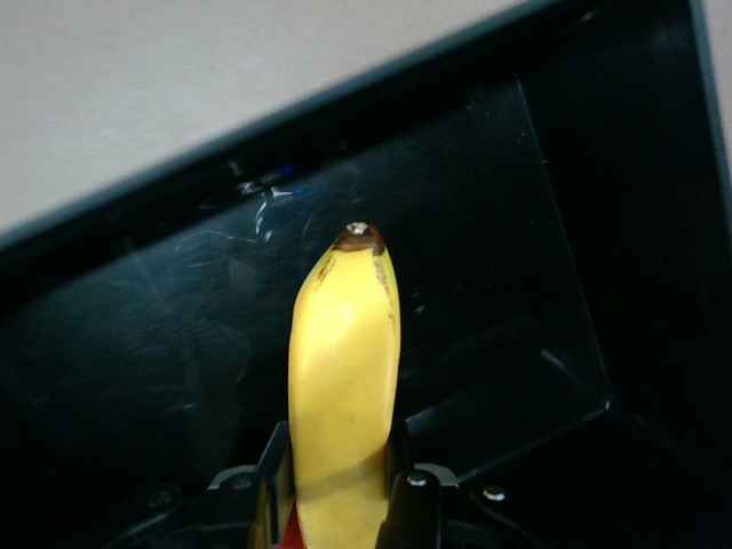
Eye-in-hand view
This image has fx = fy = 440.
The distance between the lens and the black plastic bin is 0.241 m.
